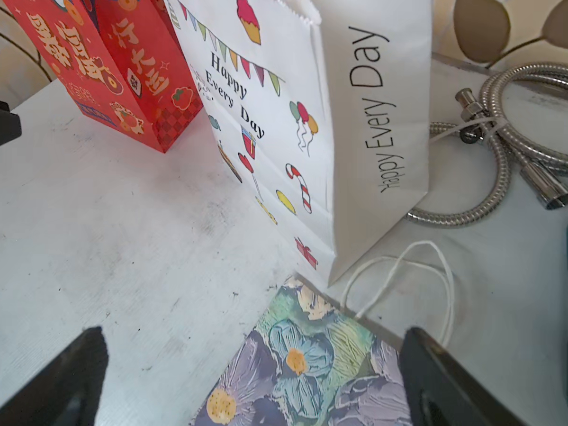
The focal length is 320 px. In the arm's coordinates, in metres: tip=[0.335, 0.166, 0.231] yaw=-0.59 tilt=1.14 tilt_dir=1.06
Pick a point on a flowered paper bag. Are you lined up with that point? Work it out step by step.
Flowered paper bag: pixel (306, 396)
Going straight down, the gripper lands at: (302, 406)
Error right in the picture ≈ 0.004 m
Error up in the picture ≈ 0.006 m
Picture right, in the arm's axes = (cos(yaw), sin(yaw)) = (cos(-0.59), sin(-0.59)) = (0.831, -0.556)
Picture up, in the arm's axes = (-sin(yaw), cos(yaw)) = (0.556, 0.831)
Move = error right × picture right + error up × picture up = 0.004 × (0.831, -0.556) + 0.006 × (0.556, 0.831) = (0.007, 0.003) m
Target = tip + move = (0.335, 0.166) + (0.007, 0.003) = (0.342, 0.169) m
Length of the move = √(0.007² + 0.003²) = 0.008 m
Lined up (within 0.02 m)? 0.008 < 0.02, so yes
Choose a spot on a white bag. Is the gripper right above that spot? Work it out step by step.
White bag: pixel (303, 33)
Going straight down, the gripper lands at: (302, 406)
Error right in the picture ≈ 0.026 m
Error up in the picture ≈ 0.104 m
Picture right, in the arm's axes = (cos(yaw), sin(yaw)) = (cos(-0.59), sin(-0.59)) = (0.831, -0.556)
Picture up, in the arm's axes = (-sin(yaw), cos(yaw)) = (0.556, 0.831)
Move = error right × picture right + error up × picture up = 0.026 × (0.831, -0.556) + 0.104 × (0.556, 0.831) = (0.079, 0.072) m
Target = tip + move = (0.335, 0.166) + (0.079, 0.072) = (0.414, 0.238) m
Length of the move = √(0.079² + 0.072²) = 0.107 m
Lined up (within 0.02 m)? 0.107 ≥ 0.02, so no
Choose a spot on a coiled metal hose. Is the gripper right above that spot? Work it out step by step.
Coiled metal hose: pixel (543, 161)
Going straight down, the gripper lands at: (302, 406)
Error right in the picture ≈ 0.262 m
Error up in the picture ≈ 0.187 m
Picture right, in the arm's axes = (cos(yaw), sin(yaw)) = (cos(-0.59), sin(-0.59)) = (0.831, -0.556)
Picture up, in the arm's axes = (-sin(yaw), cos(yaw)) = (0.556, 0.831)
Move = error right × picture right + error up × picture up = 0.262 × (0.831, -0.556) + 0.187 × (0.556, 0.831) = (0.322, 0.010) m
Target = tip + move = (0.335, 0.166) + (0.322, 0.010) = (0.657, 0.176) m
Length of the move = √(0.322² + 0.010²) = 0.322 m
Lined up (within 0.02 m)? 0.322 ≥ 0.02, so no
